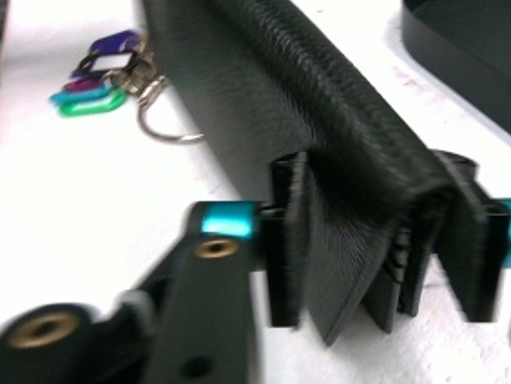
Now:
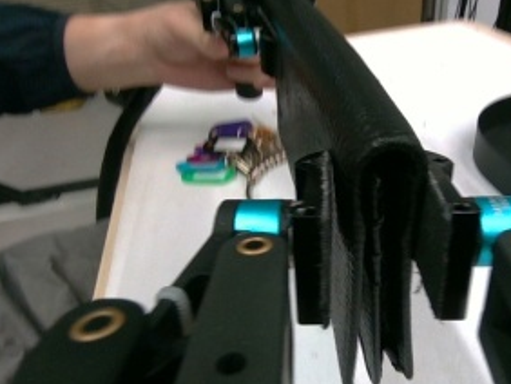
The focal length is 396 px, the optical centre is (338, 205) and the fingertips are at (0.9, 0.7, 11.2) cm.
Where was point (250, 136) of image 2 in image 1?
[137, 49]
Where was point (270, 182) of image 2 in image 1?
[169, 100]
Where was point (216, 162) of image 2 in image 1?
[99, 86]
